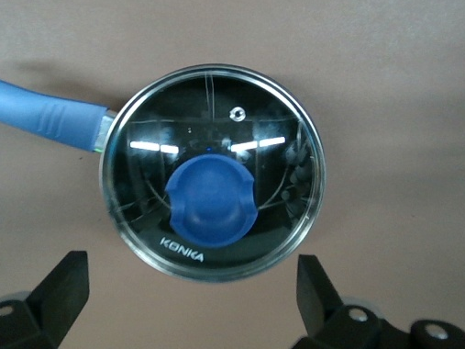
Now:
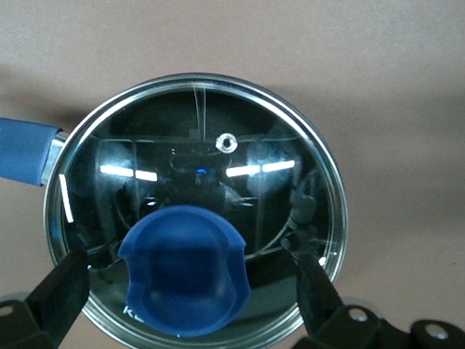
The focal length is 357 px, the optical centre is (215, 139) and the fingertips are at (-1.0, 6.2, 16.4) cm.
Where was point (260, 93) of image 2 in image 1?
[262, 78]
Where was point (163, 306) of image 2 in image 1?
[197, 226]
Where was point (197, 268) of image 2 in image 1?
[221, 198]
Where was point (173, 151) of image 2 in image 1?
[190, 129]
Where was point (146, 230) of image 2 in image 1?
[185, 171]
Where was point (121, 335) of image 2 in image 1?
[157, 264]
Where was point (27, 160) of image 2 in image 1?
[84, 131]
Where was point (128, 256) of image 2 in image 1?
[172, 189]
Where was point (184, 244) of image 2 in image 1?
[211, 181]
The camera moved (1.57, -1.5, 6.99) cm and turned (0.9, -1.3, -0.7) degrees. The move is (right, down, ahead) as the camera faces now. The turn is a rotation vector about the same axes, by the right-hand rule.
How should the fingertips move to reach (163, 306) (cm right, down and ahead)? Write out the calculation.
Match in image 1: (197, 226)
Lens distortion: small
With the camera's turn undone = (197, 226) rotated by (-0.9, 1.3, 0.7) degrees = (204, 232)
Parallax in y = 232 - 306 = -74 px
Pixels from centre = 232 - 139 = 93 px
Depth = (focal length * move down - pixels from centre * move ahead) / parallax = (357 * (-1.5) - 93 * 6.99) / (-74) = (-535.5 - 650.07) / (-74) = -1185.57 / (-74) = 16.0 cm
Right of the camera = (x - centre x) * depth / focal length = (163 - 215) * 16.0 / 357 = -2.3 cm
Down from the camera = (y - centre y) * depth / focal length = (306 - 139) * 16.0 / 357 = 7.5 cm
From the fingertips = (right, down, depth) - fingertips = (-2.3, 7.5, 16.0) - (-1.0, 6.2, 16.4) = (-1.3, 1.3, -0.4) cm
Between the fingers? maybe
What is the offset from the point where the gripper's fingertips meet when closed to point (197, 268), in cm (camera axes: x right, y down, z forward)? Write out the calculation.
Match in image 1: (221, 198)
Lens distortion: small
With the camera's turn undone = (221, 198) rotated by (-0.9, 1.3, 0.7) degrees = (228, 204)
Parallax in y = 204 - 268 = -64 px
Pixels from centre = 204 - 139 = 65 px
Depth = (focal length * move down - pixels from centre * move ahead) / parallax = (357 * (-1.5) - 65 * 6.99) / (-64) = (-535.5 - 454.35) / (-64) = -989.85 / (-64) = 15.5 cm
Right of the camera = (x - centre x) * depth / focal length = (197 - 215) * 15.5 / 357 = -0.8 cm
Down from the camera = (y - centre y) * depth / focal length = (268 - 139) * 15.5 / 357 = 5.6 cm
From the fingertips = (right, down, depth) - fingertips = (-0.8, 5.6, 15.5) - (-1.0, 6.2, 16.4) = (0.2, -0.6, -0.9) cm
Between the fingers? yes
